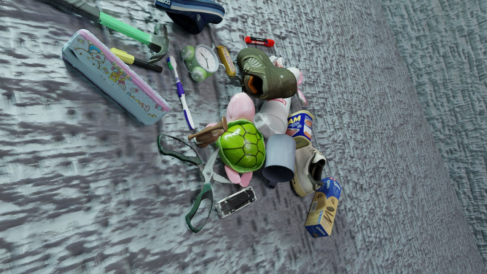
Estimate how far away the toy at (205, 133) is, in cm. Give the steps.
Opposite edges: (189, 140), (226, 119)
Real span across the line of sight ≈ 9.8 cm
Apparent span = √((226 − 189)² + (140 − 119)²) = 43 px
Focal length ≈ 350 px
Depth = focal length × real span ÷ apparent span = 350 × 9.8 ÷ 43 = 79.8 cm
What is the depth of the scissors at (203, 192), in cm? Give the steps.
Opposite edges: (161, 134), (198, 232)
Real span across the line of sight ≈ 22.4 cm
Apparent span = √((198 − 161)² + (232 − 134)²) = 105 px
Depth = focal length × real span ÷ apparent span = 350 × 22.4 ÷ 105 = 74.7 cm
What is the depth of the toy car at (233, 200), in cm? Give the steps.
Opposite edges: (217, 211), (254, 192)
Real span across the line of sight ≈ 9.9 cm
Apparent span = √((254 − 217)² + (211 − 192)²) = 42 px
Depth = focal length × real span ÷ apparent span = 350 × 9.9 ÷ 42 = 82.5 cm
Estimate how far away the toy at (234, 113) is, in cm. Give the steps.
Opposite edges: (241, 92), (237, 183)
Real span across the line of sight ≈ 22.9 cm
Apparent span = √((241 − 237)² + (183 − 92)²) = 91 px
Depth = focal length × real span ÷ apparent span = 350 × 22.9 ÷ 91 = 88.1 cm
